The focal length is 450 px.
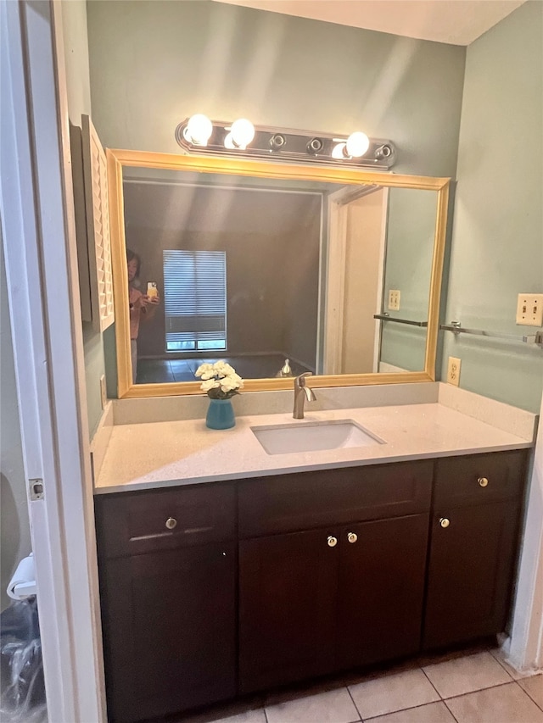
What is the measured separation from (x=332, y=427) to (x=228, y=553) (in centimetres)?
67

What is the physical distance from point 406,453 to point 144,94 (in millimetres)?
1520

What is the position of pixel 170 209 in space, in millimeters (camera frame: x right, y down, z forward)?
(-371, -560, 1646)

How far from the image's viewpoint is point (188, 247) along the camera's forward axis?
1686 mm

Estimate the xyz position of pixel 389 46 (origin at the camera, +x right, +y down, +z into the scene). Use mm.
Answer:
(468, -1248, 1767)

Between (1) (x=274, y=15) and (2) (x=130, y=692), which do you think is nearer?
(2) (x=130, y=692)

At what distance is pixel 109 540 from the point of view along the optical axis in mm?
1230

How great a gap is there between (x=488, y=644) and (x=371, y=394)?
1071 mm

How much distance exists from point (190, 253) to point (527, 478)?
1489 millimetres

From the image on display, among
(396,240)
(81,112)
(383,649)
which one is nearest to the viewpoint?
(81,112)

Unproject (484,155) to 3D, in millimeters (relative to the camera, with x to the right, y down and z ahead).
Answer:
(844, -815, 1766)

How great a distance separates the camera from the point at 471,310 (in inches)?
73.3

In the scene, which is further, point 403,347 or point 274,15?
point 403,347

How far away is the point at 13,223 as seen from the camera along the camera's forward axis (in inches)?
37.3

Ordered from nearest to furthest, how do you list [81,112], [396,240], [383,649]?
[81,112] → [383,649] → [396,240]

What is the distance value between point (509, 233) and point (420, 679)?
1.65m

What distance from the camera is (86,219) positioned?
1152 mm

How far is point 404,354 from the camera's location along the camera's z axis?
2.02 meters

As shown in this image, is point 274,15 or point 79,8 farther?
point 274,15

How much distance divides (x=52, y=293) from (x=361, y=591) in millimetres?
1305

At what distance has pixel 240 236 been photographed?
5.68 ft

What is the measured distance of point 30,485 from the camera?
1058 mm

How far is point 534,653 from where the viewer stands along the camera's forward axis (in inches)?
64.3
